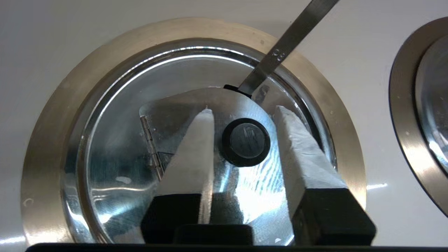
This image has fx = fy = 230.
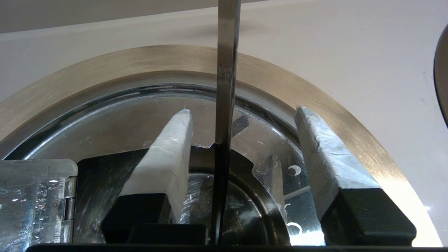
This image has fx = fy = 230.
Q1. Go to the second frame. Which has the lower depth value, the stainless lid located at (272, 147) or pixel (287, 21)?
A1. It looks like the stainless lid located at (272, 147) is nearer.

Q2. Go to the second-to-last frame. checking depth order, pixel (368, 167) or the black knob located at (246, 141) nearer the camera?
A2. The black knob located at (246, 141).

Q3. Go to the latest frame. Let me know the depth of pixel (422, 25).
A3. 20.8 cm.

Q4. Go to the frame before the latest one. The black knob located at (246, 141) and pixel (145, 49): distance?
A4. It comes to 14.3 cm.

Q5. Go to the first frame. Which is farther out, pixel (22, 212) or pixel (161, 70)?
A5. My answer is pixel (161, 70).

